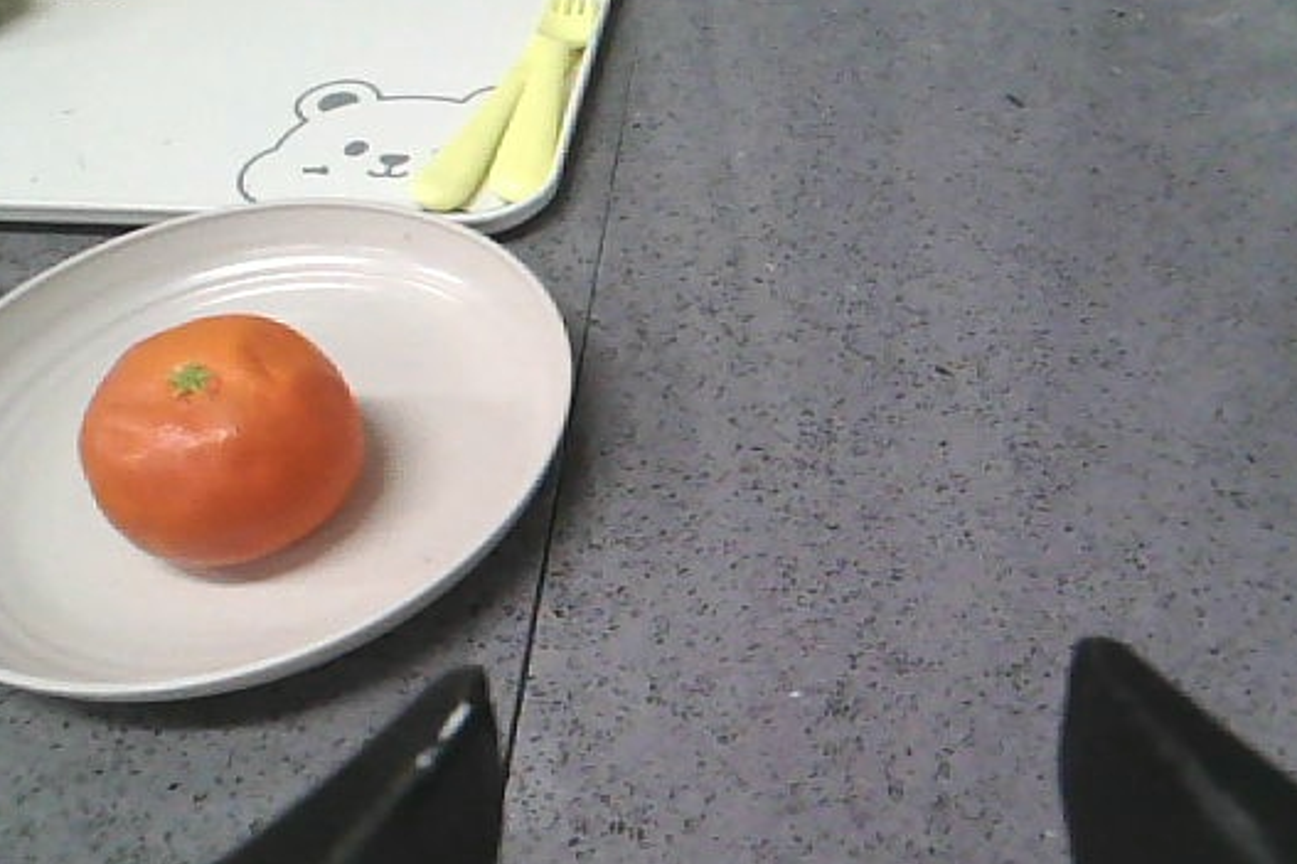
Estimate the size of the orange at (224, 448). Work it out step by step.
Physical span: about 6.7 cm
Edge pixels: (166, 331), (276, 551)
Span in the image = sqrt((276 - 166)^2 + (551 - 331)^2) = 246 px
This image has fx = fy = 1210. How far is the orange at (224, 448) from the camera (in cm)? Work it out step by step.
Distance = focal length * physical span / span in the image = 1210 * 6.7 / 246 = 33.0 cm
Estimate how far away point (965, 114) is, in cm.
51.7
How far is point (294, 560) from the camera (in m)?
0.350
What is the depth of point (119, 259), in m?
0.412
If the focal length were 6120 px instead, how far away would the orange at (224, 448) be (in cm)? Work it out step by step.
Distance = focal length * physical span / span in the image = 6120 * 6.7 / 246 = 166.7 cm
